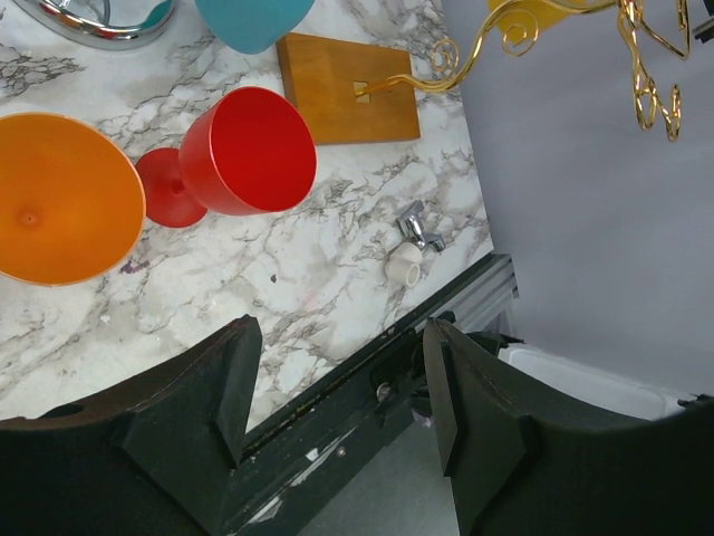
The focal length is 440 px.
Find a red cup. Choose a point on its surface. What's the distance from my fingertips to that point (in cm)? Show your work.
Where the fingertips would meet: pixel (340, 329), depth ≈ 14.9 cm
Red cup: pixel (243, 161), depth ≈ 33.7 cm
Ahead = object depth - fingertip depth = 33.7 - 14.9 = 18.8 cm
Right of the fingertips ≈ -8.4 cm
Down from the fingertips ≈ -10.5 cm
Straight-line distance = √(ahead² + right² + down²) = √(18.8² + (-8.4)² + (-10.5)²) = 23.1 cm
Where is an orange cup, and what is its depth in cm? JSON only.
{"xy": [73, 203], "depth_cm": 28.4}
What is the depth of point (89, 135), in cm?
22.8
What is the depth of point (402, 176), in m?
0.637
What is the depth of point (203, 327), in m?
0.436
